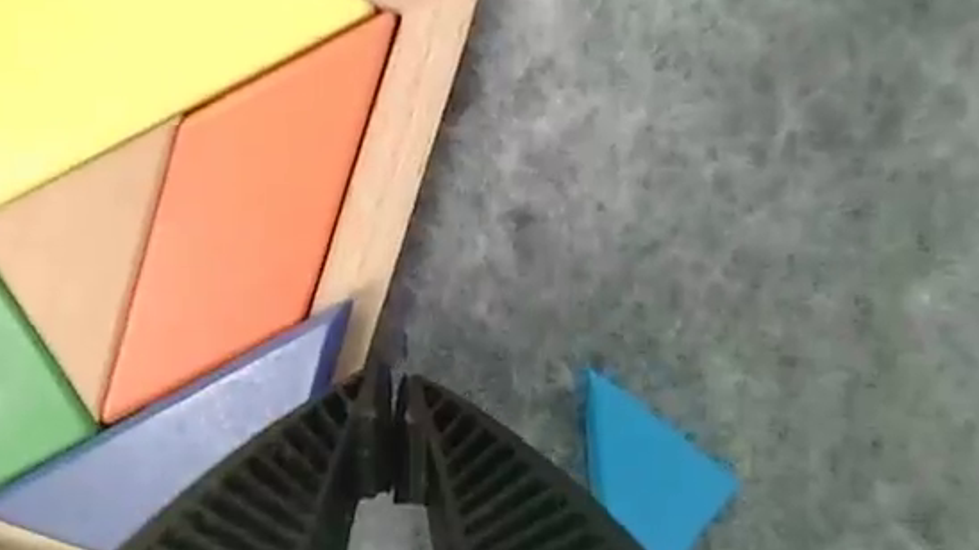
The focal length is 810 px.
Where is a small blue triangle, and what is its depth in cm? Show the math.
Pixel: (649, 466)
Edges: (585, 426), (708, 526)
Span in pixels = √((708 - 585)² + (526 - 426)²) = 159 px
Real span ≈ 2.8 cm
Depth = focal length · real span / span in pixels = 810 · 2.8 / 159 = 14.3 cm
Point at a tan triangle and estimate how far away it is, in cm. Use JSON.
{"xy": [70, 259], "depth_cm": 12.1}
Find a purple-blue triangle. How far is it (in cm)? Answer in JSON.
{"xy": [168, 440], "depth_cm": 12.5}
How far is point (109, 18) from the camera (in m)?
0.115
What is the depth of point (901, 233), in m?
0.140
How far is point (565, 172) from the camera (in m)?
0.133
